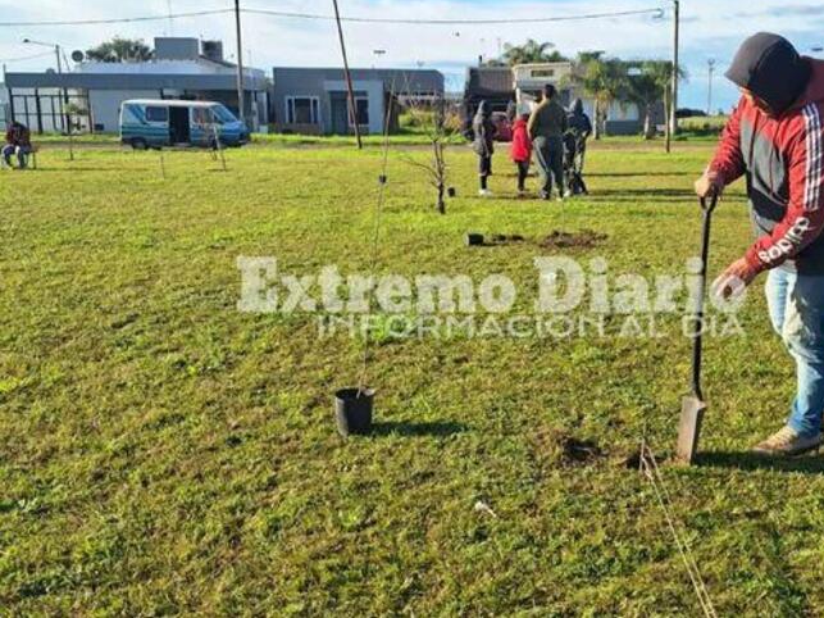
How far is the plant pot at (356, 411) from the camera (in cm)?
392.4
